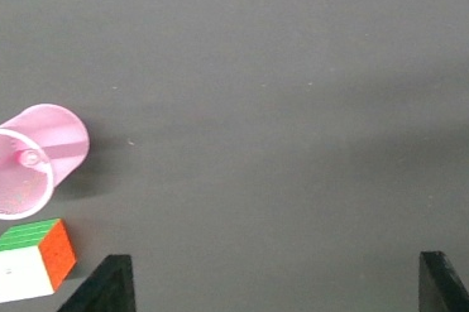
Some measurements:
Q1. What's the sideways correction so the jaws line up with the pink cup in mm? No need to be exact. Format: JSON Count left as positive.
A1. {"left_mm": 298}

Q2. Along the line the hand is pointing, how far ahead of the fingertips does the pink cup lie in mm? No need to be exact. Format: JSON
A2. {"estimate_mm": 331}

